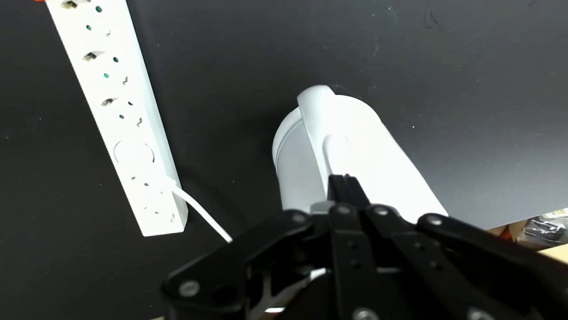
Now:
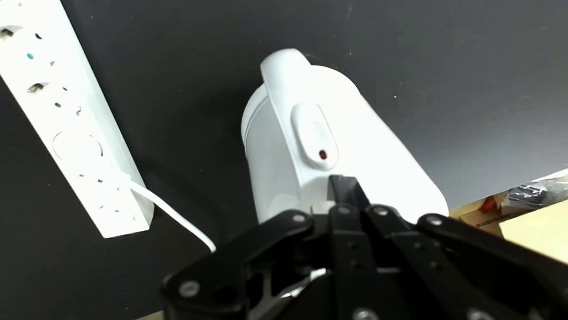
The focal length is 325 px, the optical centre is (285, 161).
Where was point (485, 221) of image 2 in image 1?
hidden
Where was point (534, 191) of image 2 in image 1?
[551, 227]
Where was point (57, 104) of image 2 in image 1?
[121, 116]
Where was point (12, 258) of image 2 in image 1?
[58, 248]
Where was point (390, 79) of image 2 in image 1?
[409, 111]
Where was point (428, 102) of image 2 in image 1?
[444, 133]
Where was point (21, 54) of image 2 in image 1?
[99, 73]
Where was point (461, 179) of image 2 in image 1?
[473, 207]
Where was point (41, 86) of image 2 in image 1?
[111, 100]
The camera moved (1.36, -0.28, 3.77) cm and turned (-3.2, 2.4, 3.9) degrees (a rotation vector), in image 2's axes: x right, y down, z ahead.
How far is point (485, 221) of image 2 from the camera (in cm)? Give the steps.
Same point in image 1: hidden, so can't triangulate
Estimated depth ~ 154.8 cm
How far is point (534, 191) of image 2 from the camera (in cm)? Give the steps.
Same point in image 1: (551, 227)
Lens distortion: small
With the camera's turn undone = (551, 227) rotated by (3.2, -2.4, -3.9) degrees = (530, 190)
Shift in x = 530 - 534 = -4 px, too small to triangulate
Estimated depth ~ 137.1 cm
